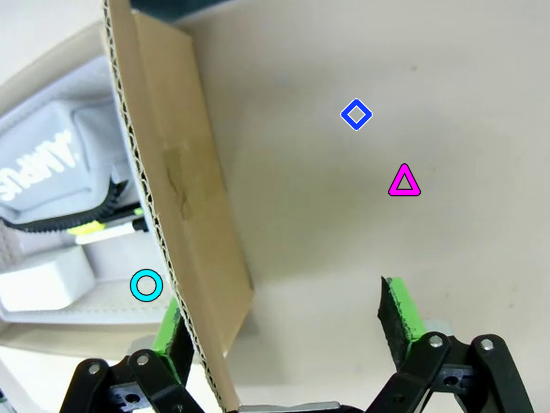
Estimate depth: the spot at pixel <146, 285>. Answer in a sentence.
Relative to the camera, the spot at pixel <146, 285> sits at a depth of 12.7 in.
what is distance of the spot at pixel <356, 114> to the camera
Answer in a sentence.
The distance between the lens and the spot at pixel <356, 114> is 10.3 in.
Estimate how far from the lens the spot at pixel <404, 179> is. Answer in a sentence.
As far as I can tell, the spot at pixel <404, 179> is 10.6 in from the camera.
